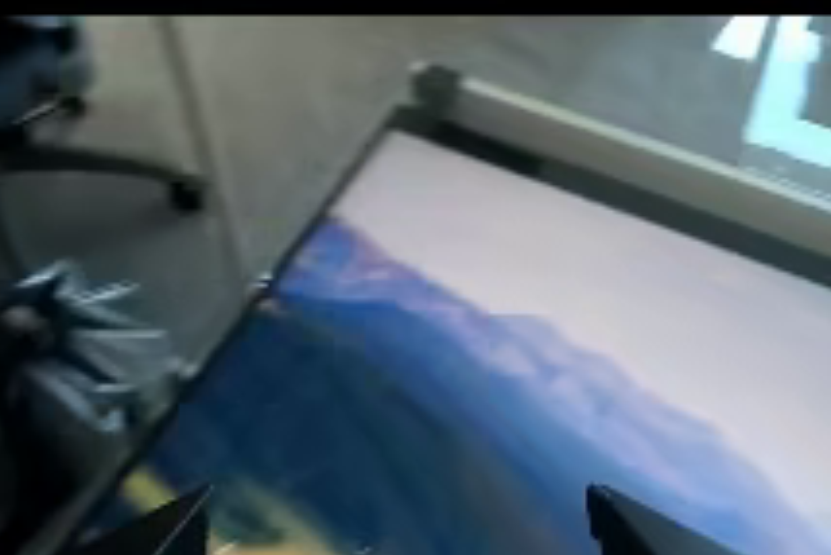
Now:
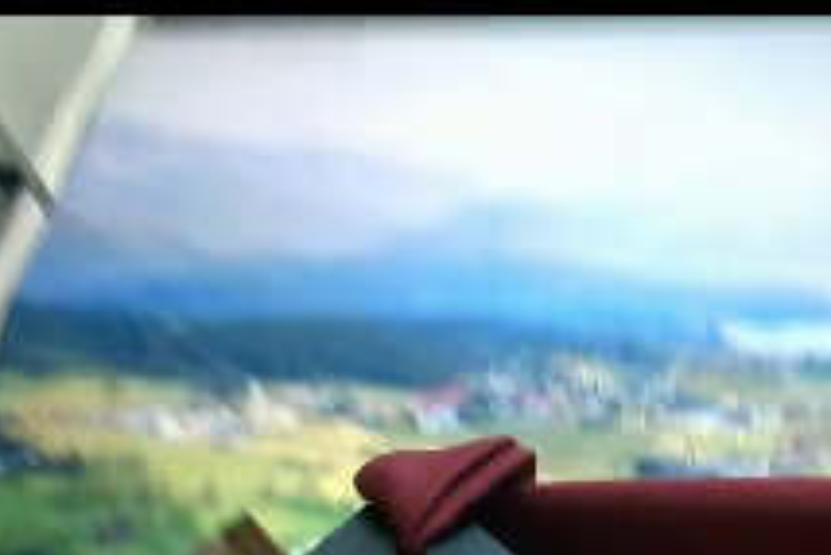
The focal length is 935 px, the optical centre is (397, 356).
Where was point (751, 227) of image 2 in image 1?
out of view
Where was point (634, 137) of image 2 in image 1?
out of view
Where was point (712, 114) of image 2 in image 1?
out of view
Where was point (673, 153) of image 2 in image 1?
out of view
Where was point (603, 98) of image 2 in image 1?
out of view
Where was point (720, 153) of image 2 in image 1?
out of view
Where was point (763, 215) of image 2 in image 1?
out of view
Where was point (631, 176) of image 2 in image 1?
out of view
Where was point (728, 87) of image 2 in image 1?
out of view
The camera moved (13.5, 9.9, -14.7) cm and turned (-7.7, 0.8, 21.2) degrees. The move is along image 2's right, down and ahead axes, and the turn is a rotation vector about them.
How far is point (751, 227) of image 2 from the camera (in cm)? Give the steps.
Match in image 1: out of view, so can't triangulate
Estimated depth ≈ 70.2 cm
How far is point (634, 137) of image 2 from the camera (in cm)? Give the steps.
Match in image 1: out of view, so can't triangulate
Estimated depth ≈ 75.2 cm
